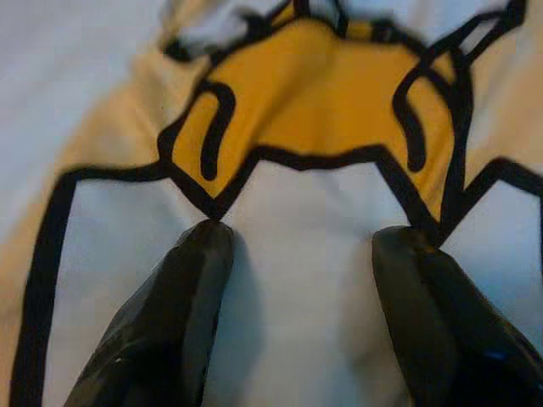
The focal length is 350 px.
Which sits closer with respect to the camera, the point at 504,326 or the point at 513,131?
the point at 504,326

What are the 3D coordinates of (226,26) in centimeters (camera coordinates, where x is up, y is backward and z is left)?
(7.2, -13.9, 1.9)

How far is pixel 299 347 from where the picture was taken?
3.57 inches

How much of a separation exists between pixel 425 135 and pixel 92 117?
0.394ft

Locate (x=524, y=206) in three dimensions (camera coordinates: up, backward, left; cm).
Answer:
(0.0, -10.1, -7.4)

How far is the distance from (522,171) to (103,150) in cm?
13.5

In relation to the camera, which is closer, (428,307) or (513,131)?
(428,307)

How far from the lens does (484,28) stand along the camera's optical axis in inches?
4.64

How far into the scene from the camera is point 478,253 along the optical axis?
9.8cm

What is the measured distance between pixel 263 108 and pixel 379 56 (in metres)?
0.048

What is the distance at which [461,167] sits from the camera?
0.106 metres

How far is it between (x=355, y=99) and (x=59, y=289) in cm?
10.7

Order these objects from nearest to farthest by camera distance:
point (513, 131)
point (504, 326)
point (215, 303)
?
1. point (504, 326)
2. point (215, 303)
3. point (513, 131)

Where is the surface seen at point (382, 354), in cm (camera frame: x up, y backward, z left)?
(-3.8, -8.8, -2.7)

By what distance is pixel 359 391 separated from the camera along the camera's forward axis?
0.085m

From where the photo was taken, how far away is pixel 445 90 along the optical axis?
11.6 cm

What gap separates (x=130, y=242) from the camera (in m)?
0.103

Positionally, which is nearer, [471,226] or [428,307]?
[428,307]

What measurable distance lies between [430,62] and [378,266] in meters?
0.078

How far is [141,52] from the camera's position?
0.160 meters

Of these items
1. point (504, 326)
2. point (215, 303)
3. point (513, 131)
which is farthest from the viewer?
point (513, 131)

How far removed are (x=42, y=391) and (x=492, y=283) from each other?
0.119m

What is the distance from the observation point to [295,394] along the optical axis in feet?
0.279
